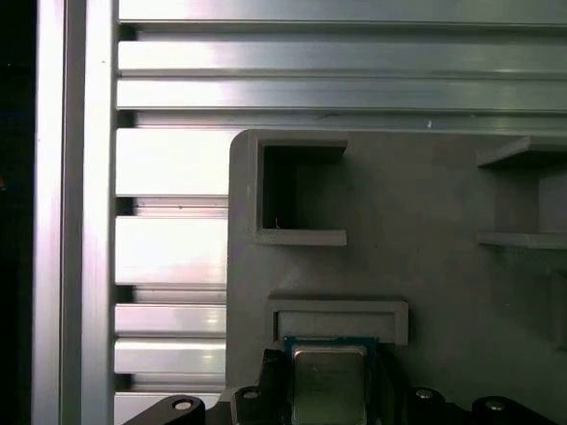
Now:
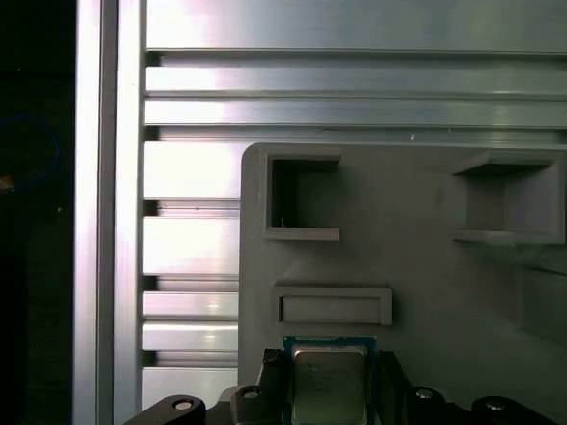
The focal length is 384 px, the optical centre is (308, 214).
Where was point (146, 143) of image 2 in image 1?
[119, 130]
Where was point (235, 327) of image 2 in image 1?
[222, 346]
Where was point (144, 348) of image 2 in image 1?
[116, 369]
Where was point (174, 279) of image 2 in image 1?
[153, 289]
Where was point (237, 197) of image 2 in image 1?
[225, 193]
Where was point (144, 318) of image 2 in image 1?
[116, 335]
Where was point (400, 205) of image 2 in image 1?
[416, 203]
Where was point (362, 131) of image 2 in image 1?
[371, 116]
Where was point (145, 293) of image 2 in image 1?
[118, 306]
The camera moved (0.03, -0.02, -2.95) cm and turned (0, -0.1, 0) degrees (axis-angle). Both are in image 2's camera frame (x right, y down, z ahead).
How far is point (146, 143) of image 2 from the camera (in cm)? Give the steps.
Same point in image 1: (119, 130)
Lens distortion: small
Corrected for the turn = (119, 130) rotated by (0, 0.1, 0) degrees = (120, 130)
Shift in x = 120 - 146 = -26 px
Pixels from centre = 120 - 308 = -188 px
Depth = (focal length * move right - pixels from centre * move ahead) / shift = (384 * 0.03 - (-188) * (-2.95)) / (-26) = (11.52 - 554.6) / (-26) = -543.08 / (-26) = 20.9 cm
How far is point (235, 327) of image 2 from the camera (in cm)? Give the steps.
Same point in image 1: (222, 346)
Lens distortion: small
Corrected for the turn = (222, 346) rotated by (0, 0.1, 0) degrees = (223, 346)
Shift in y = 346 - 327 = 19 px
Pixels from centre = 346 - 214 = 132 px
Depth = (focal length * move down - pixels from centre * move ahead) / shift = (384 * (-0.02) - 132 * (-2.95)) / 19 = (-7.68 - (-389.4)) / 19 = 381.72 / 19 = 20.1 cm
